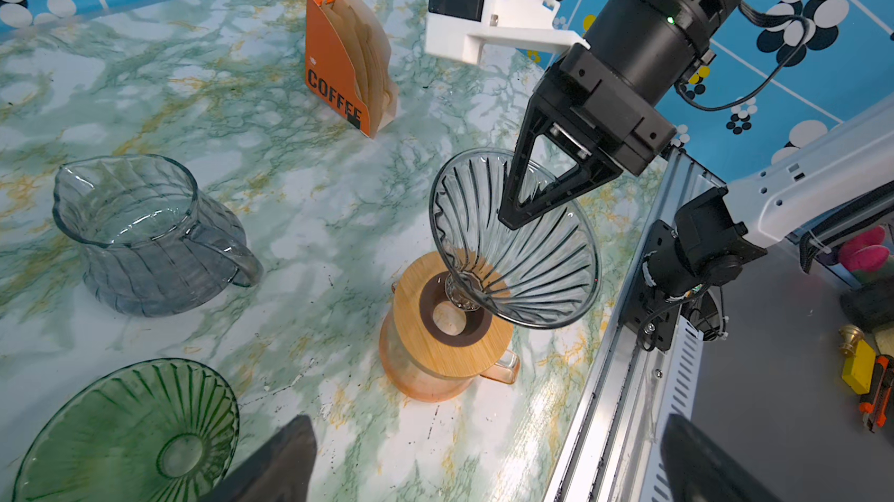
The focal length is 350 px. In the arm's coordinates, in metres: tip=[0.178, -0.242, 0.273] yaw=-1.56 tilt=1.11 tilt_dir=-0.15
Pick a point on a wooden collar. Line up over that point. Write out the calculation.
Wooden collar: pixel (423, 346)
Spot straight below the gripper: (385, 478)
Error right in the image: about 0.008 m
Error up in the image: about 0.072 m
Image right, in the arm's axes = (cos(yaw), sin(yaw)) = (cos(-1.56), sin(-1.56)) = (0.011, -1.000)
Image up, in the arm's axes = (-sin(yaw), cos(yaw)) = (1.000, 0.011)
Move = error right * image right + error up * image up = 0.008 * (0.011, -1.000) + 0.072 * (1.000, 0.011) = (0.072, -0.007) m
Goal = tip + move = (0.178, -0.242) + (0.072, -0.007) = (0.250, -0.249) m
Distance to move = sqrt(0.072^2 + (-0.007)^2) = 0.072 m
Already lined up (within 0.02 m)? 0.072 >= 0.02, so no
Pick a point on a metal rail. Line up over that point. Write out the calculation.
Metal rail: pixel (605, 429)
Spot straight below the gripper: (385, 478)
Error right in the image: about 0.223 m
Error up in the image: about 0.042 m
Image right, in the arm's axes = (cos(yaw), sin(yaw)) = (cos(-1.56), sin(-1.56)) = (0.011, -1.000)
Image up, in the arm's axes = (-sin(yaw), cos(yaw)) = (1.000, 0.011)
Move = error right * image right + error up * image up = 0.223 * (0.011, -1.000) + 0.042 * (1.000, 0.011) = (0.044, -0.223) m
Goal = tip + move = (0.178, -0.242) + (0.044, -0.223) = (0.222, -0.465) m
Distance to move = sqrt(0.044^2 + (-0.223)^2) = 0.227 m
Already lined up (within 0.02 m)? 0.227 >= 0.02, so no
